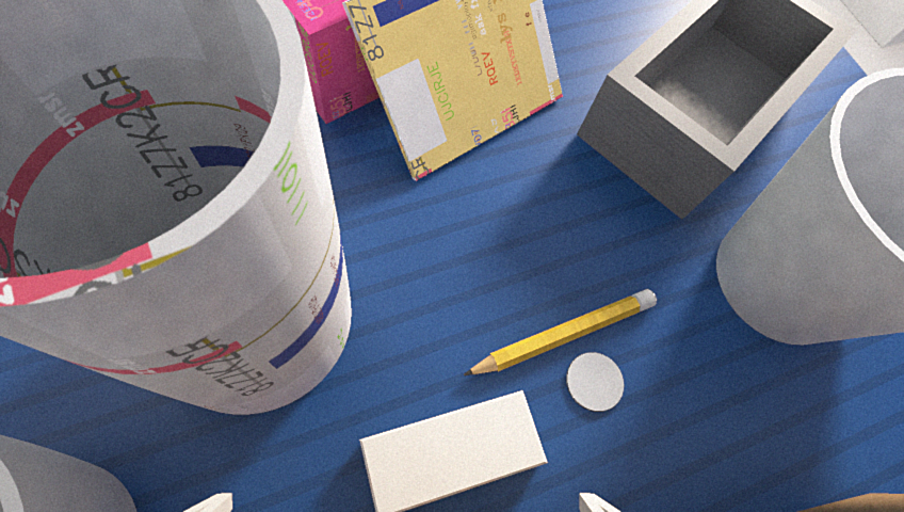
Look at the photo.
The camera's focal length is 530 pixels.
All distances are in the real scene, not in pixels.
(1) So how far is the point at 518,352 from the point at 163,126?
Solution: Roughly 15 cm.
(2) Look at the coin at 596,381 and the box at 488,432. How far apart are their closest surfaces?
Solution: Roughly 2 cm.
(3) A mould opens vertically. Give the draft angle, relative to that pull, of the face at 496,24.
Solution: Roughly 41°.
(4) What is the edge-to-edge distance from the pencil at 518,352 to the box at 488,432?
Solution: Roughly 1 cm.
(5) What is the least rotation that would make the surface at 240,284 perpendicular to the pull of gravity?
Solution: Roughly 90°.
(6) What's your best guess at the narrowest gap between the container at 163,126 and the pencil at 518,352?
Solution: Roughly 5 cm.
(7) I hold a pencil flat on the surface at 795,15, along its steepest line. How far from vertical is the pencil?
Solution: Roughly 0°.
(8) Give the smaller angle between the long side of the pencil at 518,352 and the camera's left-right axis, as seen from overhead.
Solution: Roughly 23°.
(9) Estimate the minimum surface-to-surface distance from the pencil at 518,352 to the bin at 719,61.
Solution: Roughly 5 cm.
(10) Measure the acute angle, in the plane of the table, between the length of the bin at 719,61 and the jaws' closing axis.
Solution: Roughly 46°.
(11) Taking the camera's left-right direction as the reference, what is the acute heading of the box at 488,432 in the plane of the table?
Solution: Roughly 17°.
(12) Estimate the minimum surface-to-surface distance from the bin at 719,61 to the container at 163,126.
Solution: Roughly 14 cm.
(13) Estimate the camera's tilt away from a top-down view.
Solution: Roughly 24°.
